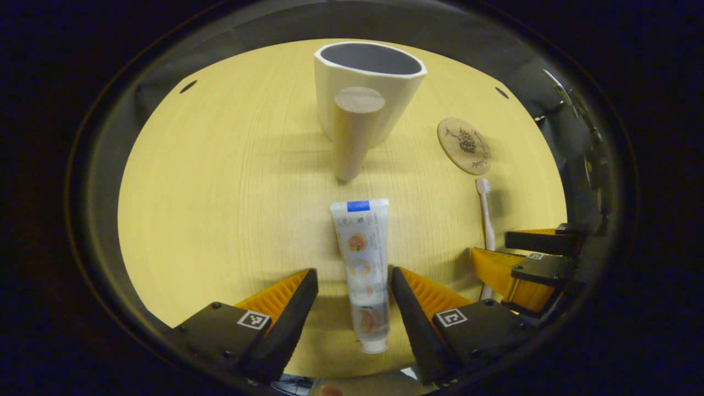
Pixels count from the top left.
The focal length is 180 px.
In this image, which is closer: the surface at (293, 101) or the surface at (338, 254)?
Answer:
the surface at (338, 254)
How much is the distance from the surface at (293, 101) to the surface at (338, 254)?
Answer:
22cm
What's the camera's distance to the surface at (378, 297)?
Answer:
13cm
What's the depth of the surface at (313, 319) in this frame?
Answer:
15cm
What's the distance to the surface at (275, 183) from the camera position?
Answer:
17cm
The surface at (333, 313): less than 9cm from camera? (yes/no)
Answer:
no
